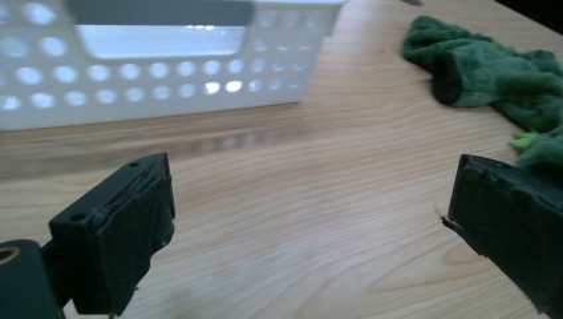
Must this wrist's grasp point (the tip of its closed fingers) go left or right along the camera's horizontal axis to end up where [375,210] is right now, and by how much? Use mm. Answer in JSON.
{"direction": "right", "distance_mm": 46}

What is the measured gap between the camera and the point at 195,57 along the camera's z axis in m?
0.168

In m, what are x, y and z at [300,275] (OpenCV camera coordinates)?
(0.009, 0.055, 0.138)

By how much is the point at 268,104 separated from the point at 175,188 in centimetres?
9.6

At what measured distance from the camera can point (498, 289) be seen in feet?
0.498

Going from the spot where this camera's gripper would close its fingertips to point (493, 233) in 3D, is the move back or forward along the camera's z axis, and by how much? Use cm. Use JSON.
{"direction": "back", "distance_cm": 3.8}

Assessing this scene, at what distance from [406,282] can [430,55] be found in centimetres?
25.0

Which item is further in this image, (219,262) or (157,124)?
(157,124)

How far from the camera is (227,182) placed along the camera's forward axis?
0.166 meters

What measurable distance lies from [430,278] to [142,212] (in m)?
0.145

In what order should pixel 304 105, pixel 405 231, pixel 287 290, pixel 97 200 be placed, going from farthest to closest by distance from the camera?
pixel 304 105 → pixel 405 231 → pixel 287 290 → pixel 97 200

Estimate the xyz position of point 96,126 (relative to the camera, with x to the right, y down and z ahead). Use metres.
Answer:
(-0.115, -0.020, 0.178)

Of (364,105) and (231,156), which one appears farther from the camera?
(364,105)

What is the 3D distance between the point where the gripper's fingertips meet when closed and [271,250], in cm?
5.1

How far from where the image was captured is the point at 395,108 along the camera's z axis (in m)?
0.251

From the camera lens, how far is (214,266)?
0.134m

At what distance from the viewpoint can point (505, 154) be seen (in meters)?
0.235

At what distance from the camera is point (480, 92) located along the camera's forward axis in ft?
0.864

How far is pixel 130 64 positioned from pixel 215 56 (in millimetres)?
47

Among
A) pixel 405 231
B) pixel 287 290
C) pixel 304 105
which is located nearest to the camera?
pixel 287 290

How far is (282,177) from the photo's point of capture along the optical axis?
6.94 inches

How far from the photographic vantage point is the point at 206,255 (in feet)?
0.447

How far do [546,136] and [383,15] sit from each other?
0.270m

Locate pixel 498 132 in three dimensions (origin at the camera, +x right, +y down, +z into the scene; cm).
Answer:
(19.4, -2.5, 25.6)

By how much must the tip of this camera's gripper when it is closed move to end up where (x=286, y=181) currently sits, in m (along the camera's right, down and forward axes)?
(-0.007, 0.006, 0.061)

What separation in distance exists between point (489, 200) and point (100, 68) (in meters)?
0.180

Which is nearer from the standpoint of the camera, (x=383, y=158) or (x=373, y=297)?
(x=373, y=297)
